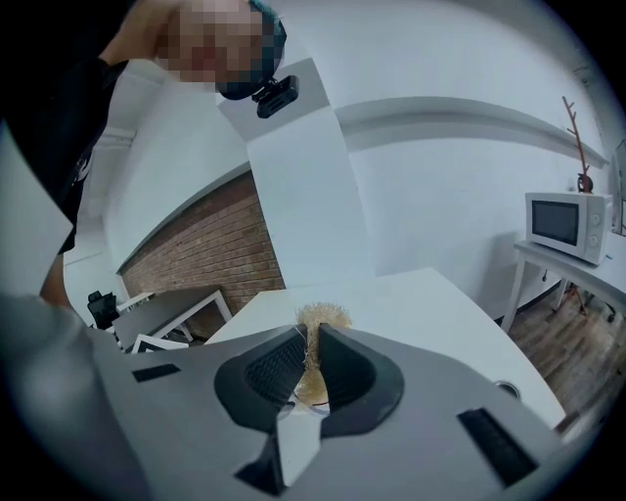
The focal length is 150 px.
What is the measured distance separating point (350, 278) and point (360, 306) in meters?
0.187

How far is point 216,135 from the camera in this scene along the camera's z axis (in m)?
0.613

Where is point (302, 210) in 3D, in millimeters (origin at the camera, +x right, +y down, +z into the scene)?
(-43, -158, 576)

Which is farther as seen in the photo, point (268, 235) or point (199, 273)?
point (199, 273)

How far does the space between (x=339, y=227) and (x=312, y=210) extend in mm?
125

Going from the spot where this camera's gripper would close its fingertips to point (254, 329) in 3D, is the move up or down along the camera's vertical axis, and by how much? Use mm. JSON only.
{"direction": "down", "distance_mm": 202}

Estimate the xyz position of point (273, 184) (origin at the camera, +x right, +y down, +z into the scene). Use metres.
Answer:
(-0.167, -0.275, 0.574)

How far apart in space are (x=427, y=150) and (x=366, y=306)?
78.8cm

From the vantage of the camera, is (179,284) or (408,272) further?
(179,284)

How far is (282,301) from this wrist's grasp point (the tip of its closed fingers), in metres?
0.507

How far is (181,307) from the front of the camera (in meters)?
0.728

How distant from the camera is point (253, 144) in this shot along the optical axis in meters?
0.542

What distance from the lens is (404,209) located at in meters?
0.641

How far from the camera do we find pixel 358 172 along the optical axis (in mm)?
644

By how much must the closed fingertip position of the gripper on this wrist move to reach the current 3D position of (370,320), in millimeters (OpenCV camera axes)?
(157, 132, 249)

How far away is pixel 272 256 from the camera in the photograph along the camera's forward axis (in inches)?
35.15

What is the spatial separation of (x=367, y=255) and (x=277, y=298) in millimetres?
416

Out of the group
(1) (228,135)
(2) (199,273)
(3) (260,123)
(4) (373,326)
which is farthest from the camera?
(2) (199,273)

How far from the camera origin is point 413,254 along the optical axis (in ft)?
2.246

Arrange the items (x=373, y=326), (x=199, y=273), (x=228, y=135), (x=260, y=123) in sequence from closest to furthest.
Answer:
(x=373, y=326), (x=260, y=123), (x=228, y=135), (x=199, y=273)

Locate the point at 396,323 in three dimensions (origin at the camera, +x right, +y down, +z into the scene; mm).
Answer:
(205, 180, 315)

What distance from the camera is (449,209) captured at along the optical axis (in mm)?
584

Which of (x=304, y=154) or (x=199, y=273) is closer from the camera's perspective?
(x=304, y=154)

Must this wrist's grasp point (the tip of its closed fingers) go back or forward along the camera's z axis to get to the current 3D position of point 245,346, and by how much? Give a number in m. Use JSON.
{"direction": "back", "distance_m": 0.040}

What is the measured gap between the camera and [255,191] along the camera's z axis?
79.8 centimetres

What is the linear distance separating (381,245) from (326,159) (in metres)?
0.480

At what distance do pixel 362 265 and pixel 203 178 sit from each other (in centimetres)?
97.0
